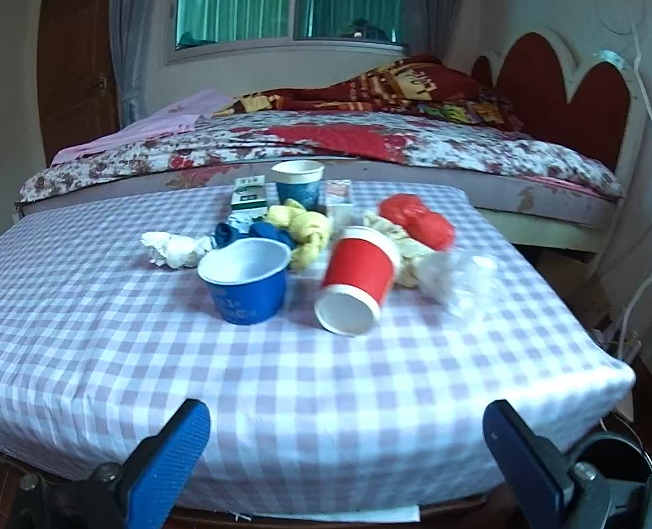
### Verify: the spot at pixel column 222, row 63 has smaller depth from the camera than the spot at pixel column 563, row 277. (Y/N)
N

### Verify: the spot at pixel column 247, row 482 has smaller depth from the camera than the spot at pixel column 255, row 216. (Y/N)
Y

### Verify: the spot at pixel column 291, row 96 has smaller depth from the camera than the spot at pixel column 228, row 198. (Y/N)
N

